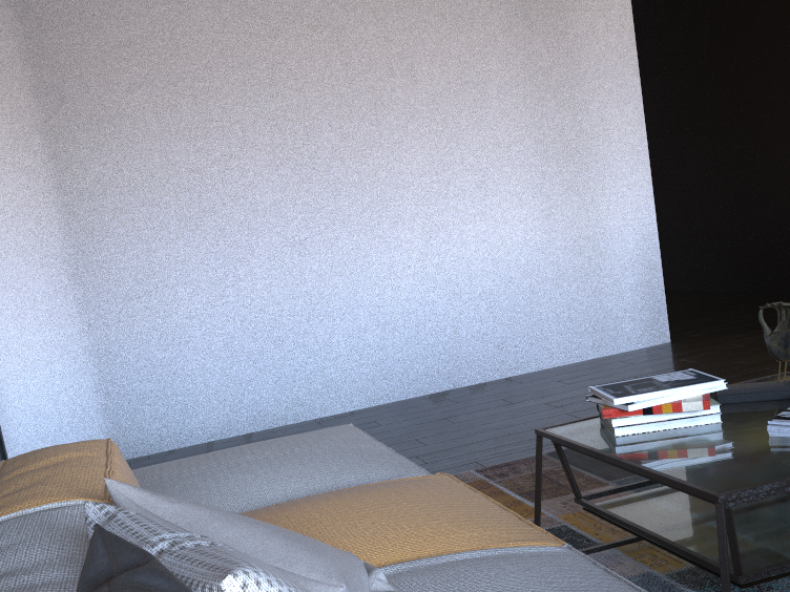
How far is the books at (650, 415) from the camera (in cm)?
231.1
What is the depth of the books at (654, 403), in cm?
230.1
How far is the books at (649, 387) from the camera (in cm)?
229.9
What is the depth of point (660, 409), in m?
2.272
